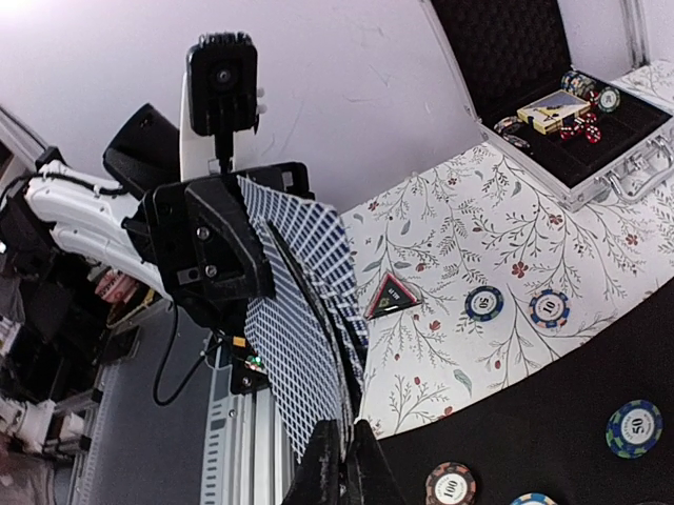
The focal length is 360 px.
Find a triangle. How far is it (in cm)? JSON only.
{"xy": [392, 299], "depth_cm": 39.4}
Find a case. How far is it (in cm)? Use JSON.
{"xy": [507, 47], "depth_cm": 40.4}
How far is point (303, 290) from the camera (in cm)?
11.0
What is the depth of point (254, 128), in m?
0.18
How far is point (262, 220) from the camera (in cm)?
13.1
